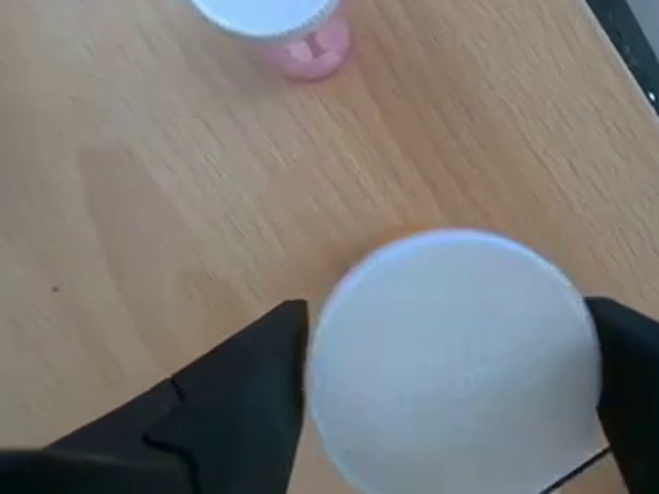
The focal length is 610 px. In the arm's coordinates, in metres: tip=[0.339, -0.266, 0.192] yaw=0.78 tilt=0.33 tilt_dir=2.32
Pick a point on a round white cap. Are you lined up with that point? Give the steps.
Round white cap: pixel (453, 370)
Where the gripper would land: (457, 322)
Offset right in the picture ≈ -0.002 m
Offset up in the picture ≈ -0.004 m
Picture right, in the arm's axes = (cos(yaw), sin(yaw)) = (cos(0.78), sin(0.78)) = (0.711, 0.703)
Picture up, in the arm's axes = (-sin(yaw), cos(yaw)) = (-0.703, 0.711)
Move = offset right * picture right + offset up * picture up = -0.002 * (0.711, 0.703) + (-0.004) * (-0.703, 0.711) = (0.001, -0.004) m
Goal = tip + move = (0.339, -0.266) + (0.001, -0.004) = (0.340, -0.270) m
Length of the move = sqrt(0.001^2 + (-0.004)^2) = 0.004 m
Lined up (within 0.02 m)? 0.004 < 0.02, so yes
